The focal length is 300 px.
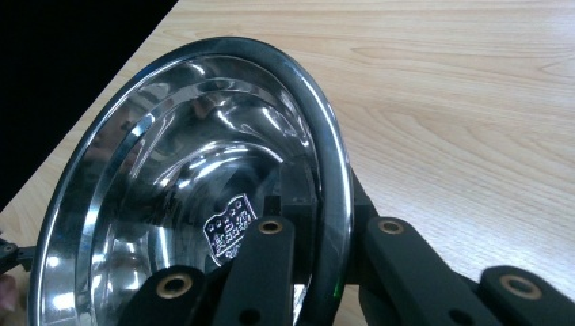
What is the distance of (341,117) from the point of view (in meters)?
0.215

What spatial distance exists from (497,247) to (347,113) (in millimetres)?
121

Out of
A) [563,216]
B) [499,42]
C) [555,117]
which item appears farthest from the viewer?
[499,42]

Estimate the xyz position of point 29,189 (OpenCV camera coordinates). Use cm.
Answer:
(-30.6, 3.2, 34.7)

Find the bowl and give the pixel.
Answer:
(189,177)

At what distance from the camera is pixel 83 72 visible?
0.473 m

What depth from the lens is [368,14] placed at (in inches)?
10.15

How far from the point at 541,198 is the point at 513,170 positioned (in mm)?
18

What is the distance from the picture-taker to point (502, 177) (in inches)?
6.06

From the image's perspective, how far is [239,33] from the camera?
1.073 feet

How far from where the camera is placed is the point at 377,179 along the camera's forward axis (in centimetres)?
18.1

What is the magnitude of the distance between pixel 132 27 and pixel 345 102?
0.435 meters

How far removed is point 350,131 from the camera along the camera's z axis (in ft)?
0.675

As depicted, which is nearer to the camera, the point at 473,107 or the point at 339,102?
the point at 473,107

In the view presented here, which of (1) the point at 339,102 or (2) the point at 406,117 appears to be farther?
(1) the point at 339,102

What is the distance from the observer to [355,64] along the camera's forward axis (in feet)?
0.770

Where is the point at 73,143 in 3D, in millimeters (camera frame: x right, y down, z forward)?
(-259, -23, 355)

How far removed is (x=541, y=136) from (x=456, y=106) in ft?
0.150
